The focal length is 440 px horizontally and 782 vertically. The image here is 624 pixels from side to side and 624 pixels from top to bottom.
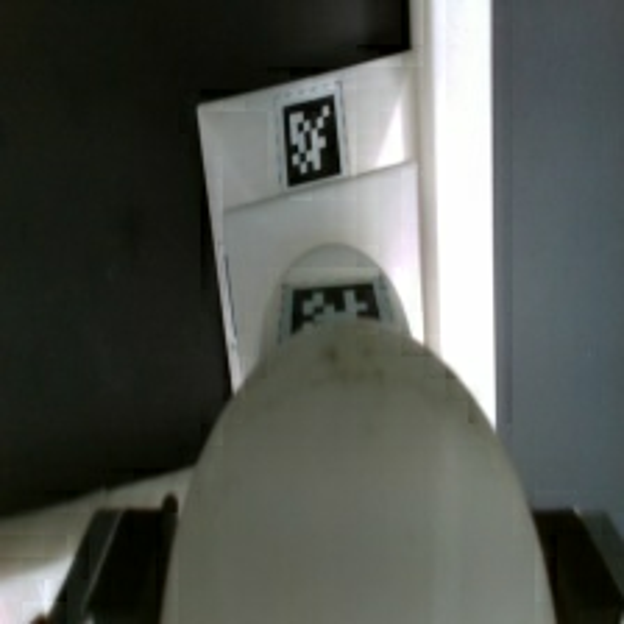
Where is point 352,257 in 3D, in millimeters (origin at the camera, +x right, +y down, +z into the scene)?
(10, -8, 124)

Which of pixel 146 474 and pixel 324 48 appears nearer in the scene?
pixel 324 48

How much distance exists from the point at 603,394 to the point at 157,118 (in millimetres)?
212

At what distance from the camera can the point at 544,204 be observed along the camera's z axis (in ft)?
0.628

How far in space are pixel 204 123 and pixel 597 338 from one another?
182 millimetres

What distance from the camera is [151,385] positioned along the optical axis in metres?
0.197

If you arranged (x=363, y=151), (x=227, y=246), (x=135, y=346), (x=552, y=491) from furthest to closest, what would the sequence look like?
(x=552, y=491)
(x=135, y=346)
(x=363, y=151)
(x=227, y=246)

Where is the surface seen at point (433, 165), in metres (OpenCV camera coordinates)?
(0.042, -0.029, 0.160)

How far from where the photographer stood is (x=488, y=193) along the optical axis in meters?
0.159

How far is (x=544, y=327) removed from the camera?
0.660 feet

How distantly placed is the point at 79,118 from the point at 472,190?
0.153 m

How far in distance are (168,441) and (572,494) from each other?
0.638ft

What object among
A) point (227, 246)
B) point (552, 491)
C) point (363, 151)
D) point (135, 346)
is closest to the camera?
point (227, 246)

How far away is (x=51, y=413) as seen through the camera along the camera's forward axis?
0.197 m

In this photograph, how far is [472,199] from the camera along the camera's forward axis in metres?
0.159

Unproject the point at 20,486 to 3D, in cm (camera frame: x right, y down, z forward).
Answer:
(-13.6, 4.6, 20.2)

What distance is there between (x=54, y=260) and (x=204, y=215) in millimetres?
64

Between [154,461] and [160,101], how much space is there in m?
0.091

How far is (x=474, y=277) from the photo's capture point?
0.542 feet

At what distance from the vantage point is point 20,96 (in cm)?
17.5

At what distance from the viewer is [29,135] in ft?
0.582

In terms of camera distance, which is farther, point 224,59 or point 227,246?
point 224,59
